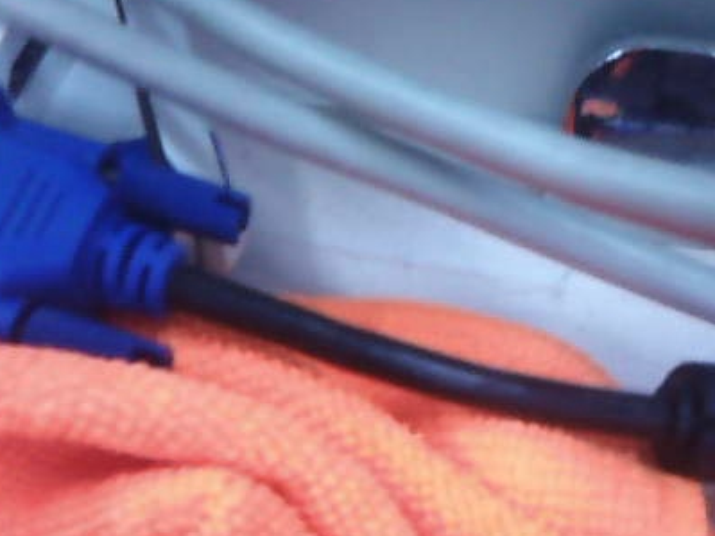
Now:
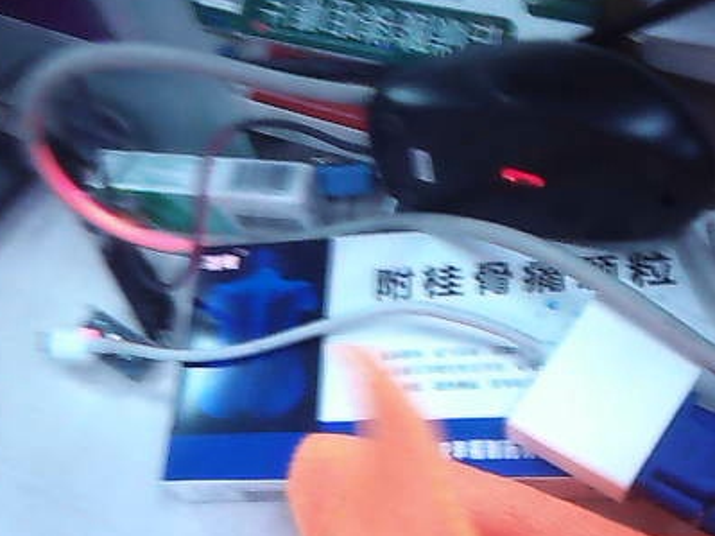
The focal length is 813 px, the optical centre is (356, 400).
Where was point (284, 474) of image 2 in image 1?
out of view
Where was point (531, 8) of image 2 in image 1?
out of view
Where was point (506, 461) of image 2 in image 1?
out of view
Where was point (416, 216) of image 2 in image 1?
out of view
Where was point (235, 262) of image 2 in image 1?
out of view
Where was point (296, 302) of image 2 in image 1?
out of view
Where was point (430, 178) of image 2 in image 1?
out of view
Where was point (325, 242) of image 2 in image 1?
out of view
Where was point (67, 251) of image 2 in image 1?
out of view
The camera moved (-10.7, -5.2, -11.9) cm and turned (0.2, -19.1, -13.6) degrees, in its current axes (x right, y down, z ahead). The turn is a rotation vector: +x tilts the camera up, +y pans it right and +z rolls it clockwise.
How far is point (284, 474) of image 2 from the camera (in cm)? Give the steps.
Match in image 1: out of view, so can't triangulate
Depth ~ 26.4 cm
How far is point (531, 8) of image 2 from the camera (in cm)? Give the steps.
Match in image 1: out of view, so can't triangulate
Depth ~ 27.5 cm
